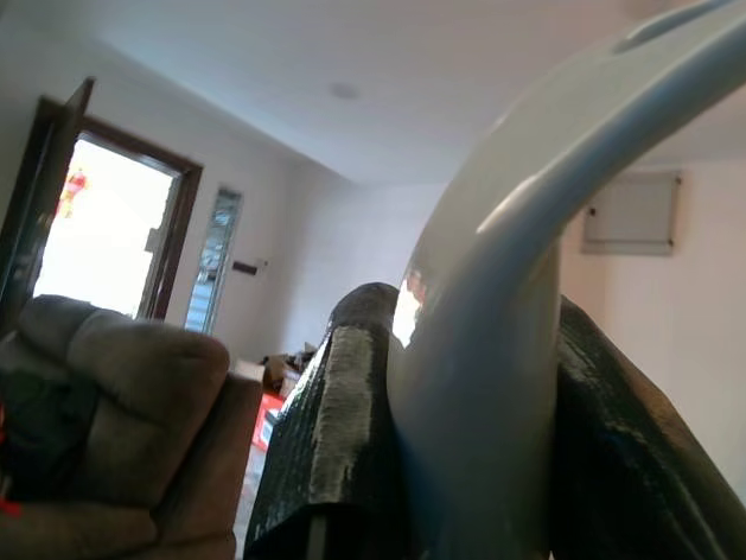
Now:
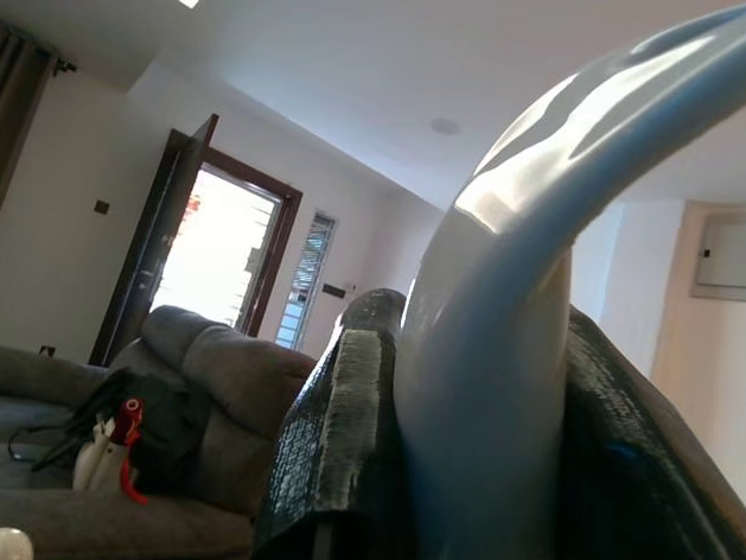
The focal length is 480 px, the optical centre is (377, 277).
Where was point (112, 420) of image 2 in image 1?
out of view
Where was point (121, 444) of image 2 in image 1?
out of view
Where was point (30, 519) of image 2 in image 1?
out of view
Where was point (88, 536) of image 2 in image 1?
out of view
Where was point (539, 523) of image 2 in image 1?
on the gripper
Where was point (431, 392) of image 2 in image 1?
on the gripper
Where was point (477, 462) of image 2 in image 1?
on the gripper
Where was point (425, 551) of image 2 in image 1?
on the gripper
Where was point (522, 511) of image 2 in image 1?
on the gripper
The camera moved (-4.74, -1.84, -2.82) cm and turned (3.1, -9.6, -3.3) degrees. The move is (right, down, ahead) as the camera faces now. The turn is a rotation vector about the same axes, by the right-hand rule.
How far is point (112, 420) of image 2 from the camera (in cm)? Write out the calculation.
Same point in image 1: out of view, so can't triangulate
Depth by eye ≈ 108.9 cm
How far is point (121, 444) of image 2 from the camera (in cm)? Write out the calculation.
Same point in image 1: out of view, so can't triangulate
Depth by eye ≈ 100.3 cm
